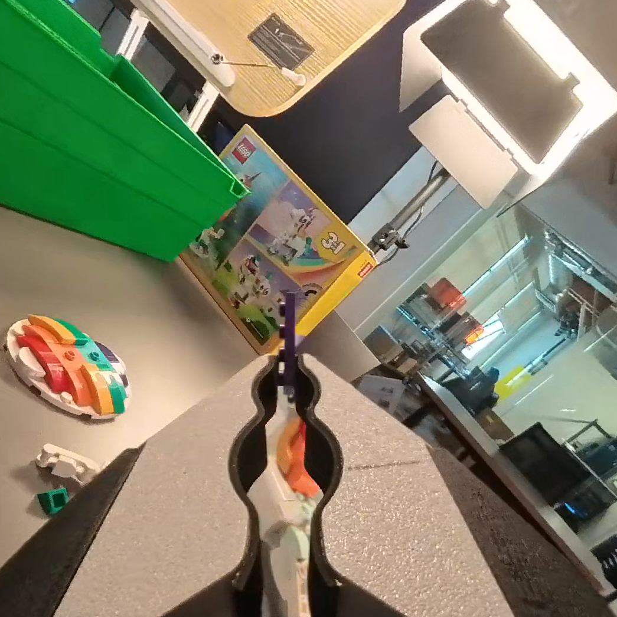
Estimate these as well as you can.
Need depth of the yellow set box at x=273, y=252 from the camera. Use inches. 18.9 inches
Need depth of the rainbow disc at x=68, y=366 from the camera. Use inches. 8.4 inches
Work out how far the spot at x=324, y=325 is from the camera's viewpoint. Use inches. 26.4 inches
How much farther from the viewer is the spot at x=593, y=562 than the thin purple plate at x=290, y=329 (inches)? 75.0 inches
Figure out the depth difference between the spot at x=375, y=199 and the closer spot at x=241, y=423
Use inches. 195.3 inches
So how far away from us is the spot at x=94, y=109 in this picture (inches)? 11.9 inches
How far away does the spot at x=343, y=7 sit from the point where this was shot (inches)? 23.0 inches
